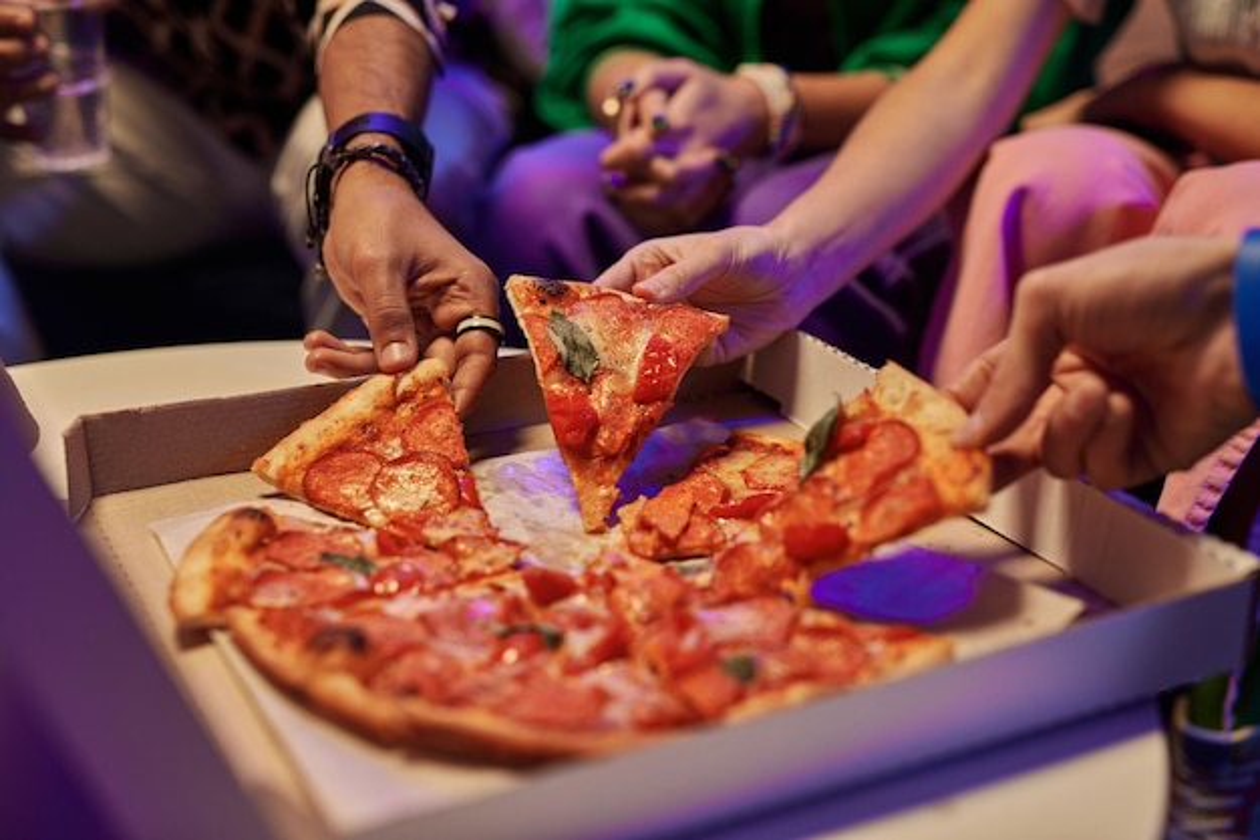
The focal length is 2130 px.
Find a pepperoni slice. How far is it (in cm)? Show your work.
Pixel: (312, 546)
Edges: (264, 552), (363, 542)
Apparent size = √((363 - 264)² + (552 - 542)²) = 100 px
Actual size ≈ 4.0 cm
Depth = focal length × actual size / apparent size = 2130 × 4.0 / 100 = 85.2 cm
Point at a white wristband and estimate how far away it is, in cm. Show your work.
Pixel: (775, 107)
Edges: (763, 65), (790, 154)
Apparent size = √((790 - 763)² + (154 - 65)²) = 93 px
Actual size ≈ 5.5 cm
Depth = focal length × actual size / apparent size = 2130 × 5.5 / 93 = 126.0 cm
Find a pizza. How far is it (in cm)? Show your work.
Pixel: (568, 617)
Edges: (170, 605), (985, 496)
Apparent size = √((985 - 170)² + (605 - 496)²) = 822 px
Actual size ≈ 32.2 cm
Depth = focal length × actual size / apparent size = 2130 × 32.2 / 822 = 83.4 cm
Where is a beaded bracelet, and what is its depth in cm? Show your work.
Pixel: (365, 152)
Edges: (306, 206), (417, 127)
Apparent size = √((417 - 306)² + (206 - 127)²) = 136 px
Actual size ≈ 7.0 cm
Depth = focal length × actual size / apparent size = 2130 × 7.0 / 136 = 109.6 cm
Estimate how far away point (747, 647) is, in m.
0.791
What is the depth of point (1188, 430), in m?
0.817
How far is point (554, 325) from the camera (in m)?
0.959
